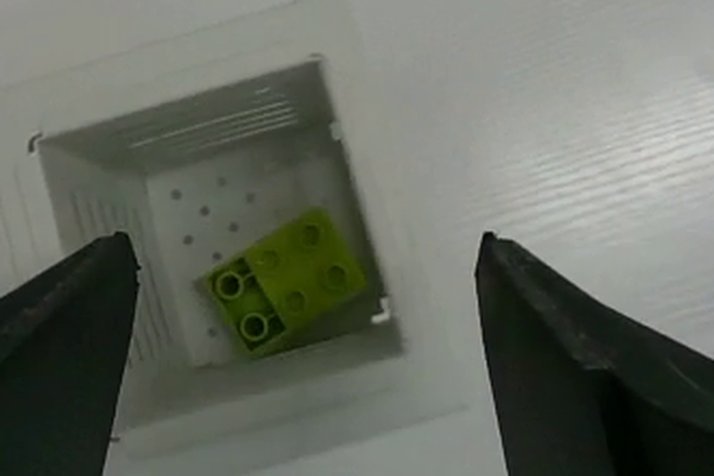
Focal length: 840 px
the yellow-green square brick depth estimate = 28.4 cm
the yellow-green square brick length = 5.0 cm
the yellow-green square brick width = 3.2 cm
